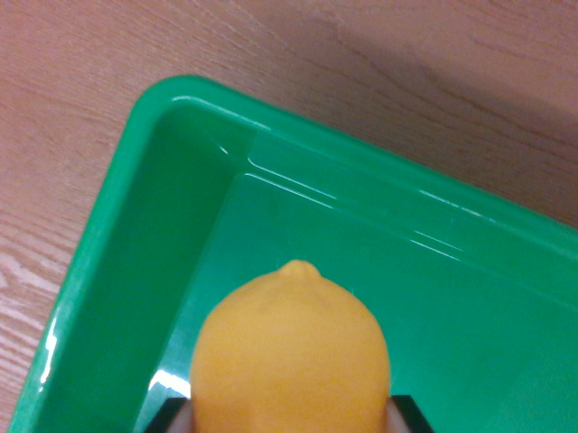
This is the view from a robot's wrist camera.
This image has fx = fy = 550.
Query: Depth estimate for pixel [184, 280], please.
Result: 35.2 centimeters.
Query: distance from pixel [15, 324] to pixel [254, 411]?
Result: 31.9 centimeters.
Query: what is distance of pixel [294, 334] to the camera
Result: 12.7 centimeters.
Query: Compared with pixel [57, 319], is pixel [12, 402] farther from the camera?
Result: Yes.
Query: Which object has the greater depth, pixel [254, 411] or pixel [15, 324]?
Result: Pixel [15, 324].
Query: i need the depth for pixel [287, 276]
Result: 14.2 centimeters.
